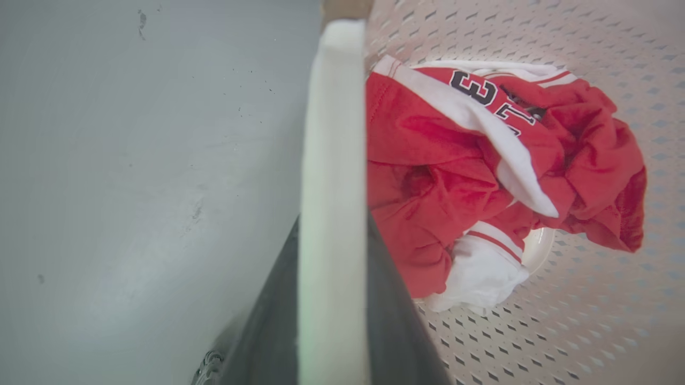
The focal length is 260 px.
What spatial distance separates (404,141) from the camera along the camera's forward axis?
174 mm

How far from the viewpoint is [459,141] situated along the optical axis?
0.175m

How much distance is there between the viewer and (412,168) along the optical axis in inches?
7.24

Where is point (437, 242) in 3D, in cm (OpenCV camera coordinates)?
(6.4, 3.8, 17.4)

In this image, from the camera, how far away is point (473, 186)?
0.576 ft

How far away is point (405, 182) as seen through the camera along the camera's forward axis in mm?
184

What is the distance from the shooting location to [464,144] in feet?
0.573

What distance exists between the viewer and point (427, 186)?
175 mm

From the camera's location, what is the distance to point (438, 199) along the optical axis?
17.1cm

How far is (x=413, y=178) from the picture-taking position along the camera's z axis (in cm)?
18.4
